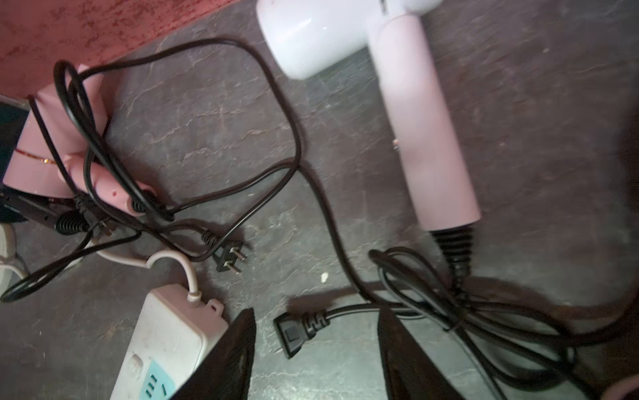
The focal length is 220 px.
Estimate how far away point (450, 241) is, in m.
0.13
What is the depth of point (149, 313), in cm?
20.1
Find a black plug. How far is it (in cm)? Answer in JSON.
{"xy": [296, 328], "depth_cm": 16.4}
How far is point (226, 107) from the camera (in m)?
0.24
